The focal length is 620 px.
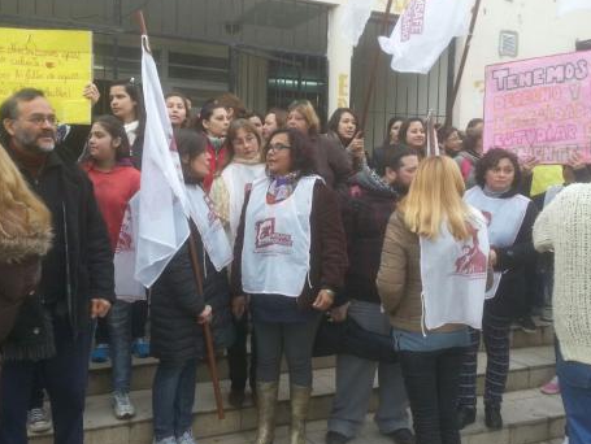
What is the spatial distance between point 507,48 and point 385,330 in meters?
6.20

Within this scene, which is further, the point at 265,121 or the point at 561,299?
the point at 265,121

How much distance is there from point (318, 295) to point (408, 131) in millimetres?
2214

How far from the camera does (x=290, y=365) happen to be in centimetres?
360

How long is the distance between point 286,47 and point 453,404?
19.8 ft

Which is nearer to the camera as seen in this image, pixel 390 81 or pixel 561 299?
pixel 561 299

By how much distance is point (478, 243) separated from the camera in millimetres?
3130

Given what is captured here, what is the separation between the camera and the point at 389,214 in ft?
12.1

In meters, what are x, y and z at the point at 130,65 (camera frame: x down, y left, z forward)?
(-2.30, 2.42, 9.08)

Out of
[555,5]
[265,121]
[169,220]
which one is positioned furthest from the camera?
[555,5]

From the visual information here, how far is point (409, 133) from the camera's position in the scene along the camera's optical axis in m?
5.13

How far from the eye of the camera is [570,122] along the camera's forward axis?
4.19 meters

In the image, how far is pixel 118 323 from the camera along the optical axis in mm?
3680

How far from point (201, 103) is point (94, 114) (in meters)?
2.31

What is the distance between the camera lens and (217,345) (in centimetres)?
359

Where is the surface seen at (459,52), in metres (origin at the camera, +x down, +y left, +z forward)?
(-2.28, -2.19, 8.41)

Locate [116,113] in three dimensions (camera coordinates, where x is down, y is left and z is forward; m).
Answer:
(-0.77, 1.27, 4.38)

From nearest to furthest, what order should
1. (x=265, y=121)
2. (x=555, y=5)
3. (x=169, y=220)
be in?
(x=169, y=220), (x=265, y=121), (x=555, y=5)

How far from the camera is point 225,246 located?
3638mm

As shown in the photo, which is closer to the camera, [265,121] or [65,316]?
[65,316]

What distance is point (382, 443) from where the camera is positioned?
12.8 feet

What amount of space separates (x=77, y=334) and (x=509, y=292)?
269cm

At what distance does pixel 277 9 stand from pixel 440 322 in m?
6.05
